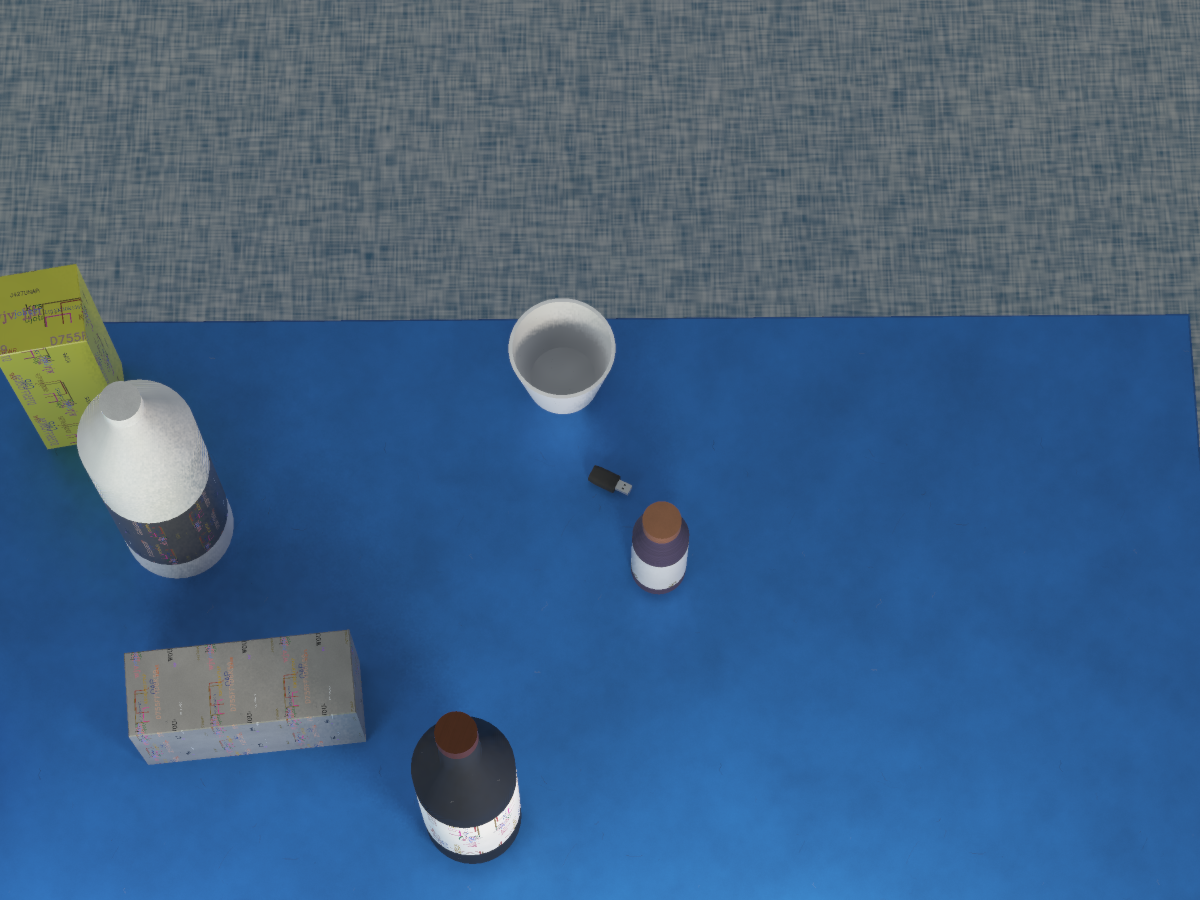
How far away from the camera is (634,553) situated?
2.267 meters

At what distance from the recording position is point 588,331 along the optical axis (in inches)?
92.82

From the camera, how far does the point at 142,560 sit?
91.09 inches

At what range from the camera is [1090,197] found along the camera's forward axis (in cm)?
322.5

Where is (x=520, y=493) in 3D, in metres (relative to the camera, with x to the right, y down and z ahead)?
(-0.065, 0.035, 2.359)

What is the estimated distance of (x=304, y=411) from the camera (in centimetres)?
238.1

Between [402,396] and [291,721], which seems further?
[402,396]

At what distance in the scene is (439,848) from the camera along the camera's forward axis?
2.255m

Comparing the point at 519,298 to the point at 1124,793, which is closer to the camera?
the point at 1124,793

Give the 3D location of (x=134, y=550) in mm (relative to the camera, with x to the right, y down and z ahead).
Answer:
(-369, 80, 2294)

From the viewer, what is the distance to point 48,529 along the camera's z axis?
2.349 metres

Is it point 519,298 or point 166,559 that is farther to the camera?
point 519,298

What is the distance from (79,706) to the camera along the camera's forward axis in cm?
230.3

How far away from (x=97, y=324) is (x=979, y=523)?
2.378ft

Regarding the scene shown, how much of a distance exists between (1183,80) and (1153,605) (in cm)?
110.5

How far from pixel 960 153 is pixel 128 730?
55.34 inches

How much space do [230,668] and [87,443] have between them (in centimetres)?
21.8
